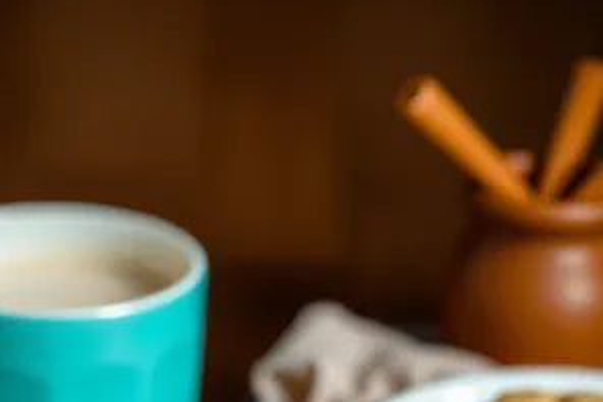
Distance of the cinnamon stick near [461, 137] from the lens, in cm? 93.8
How far does the camera sit from point [43, 337], in cm? 86.0
Which of point [1, 82] and point [595, 241] is the camera farther from? point [1, 82]
Report the depth value at the beige linen napkin near [341, 372]. In cm, please. 94.4
